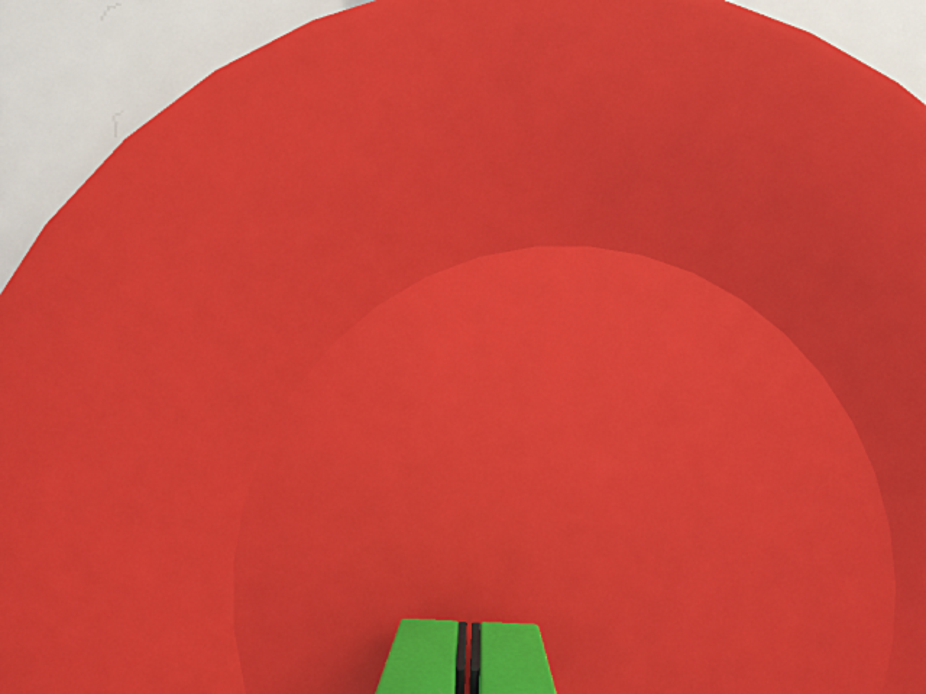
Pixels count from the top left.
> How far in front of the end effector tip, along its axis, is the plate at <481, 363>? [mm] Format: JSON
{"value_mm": 19}
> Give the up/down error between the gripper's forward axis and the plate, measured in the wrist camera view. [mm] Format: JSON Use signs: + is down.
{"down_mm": -48}
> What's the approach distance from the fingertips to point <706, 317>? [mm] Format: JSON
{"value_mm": 28}
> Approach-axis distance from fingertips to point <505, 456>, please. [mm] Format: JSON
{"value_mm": 15}
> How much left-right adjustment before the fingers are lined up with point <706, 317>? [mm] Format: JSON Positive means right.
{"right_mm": 44}
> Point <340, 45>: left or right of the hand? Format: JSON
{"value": "left"}
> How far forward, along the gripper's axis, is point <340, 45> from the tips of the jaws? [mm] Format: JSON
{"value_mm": 17}
